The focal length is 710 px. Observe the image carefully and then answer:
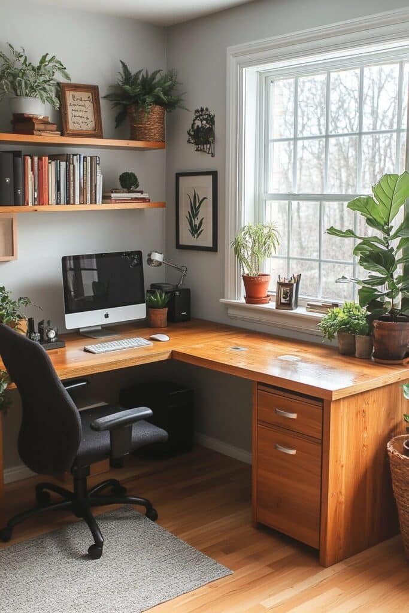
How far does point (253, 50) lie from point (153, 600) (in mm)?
2699

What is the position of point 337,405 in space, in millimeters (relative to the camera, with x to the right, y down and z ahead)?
(523, 390, 2787)

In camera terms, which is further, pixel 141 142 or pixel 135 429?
pixel 141 142

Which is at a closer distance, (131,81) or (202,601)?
(202,601)

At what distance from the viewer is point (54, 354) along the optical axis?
3395mm

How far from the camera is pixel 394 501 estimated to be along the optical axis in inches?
124

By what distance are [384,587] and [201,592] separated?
0.71 meters

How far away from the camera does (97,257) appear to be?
376 centimetres

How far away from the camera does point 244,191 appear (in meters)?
3.91

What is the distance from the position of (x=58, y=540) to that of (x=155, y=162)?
2.30 metres

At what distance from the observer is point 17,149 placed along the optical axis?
368 cm

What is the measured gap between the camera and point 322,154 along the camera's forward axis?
3.65 meters

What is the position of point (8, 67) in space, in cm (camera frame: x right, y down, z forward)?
(-97, -119, 351)

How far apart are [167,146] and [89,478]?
2.02 meters

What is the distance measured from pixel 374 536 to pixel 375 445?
1.38ft

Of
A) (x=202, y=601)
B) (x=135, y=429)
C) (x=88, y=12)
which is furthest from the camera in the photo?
(x=88, y=12)

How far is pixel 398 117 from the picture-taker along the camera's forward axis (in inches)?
129

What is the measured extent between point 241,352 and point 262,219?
3.08 feet

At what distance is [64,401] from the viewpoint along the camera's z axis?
2.77 metres

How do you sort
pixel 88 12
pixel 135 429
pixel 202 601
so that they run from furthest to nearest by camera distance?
pixel 88 12, pixel 135 429, pixel 202 601

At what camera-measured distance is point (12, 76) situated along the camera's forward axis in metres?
3.51

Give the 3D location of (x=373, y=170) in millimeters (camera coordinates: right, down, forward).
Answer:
(820, -659, 3428)

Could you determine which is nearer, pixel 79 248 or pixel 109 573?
pixel 109 573
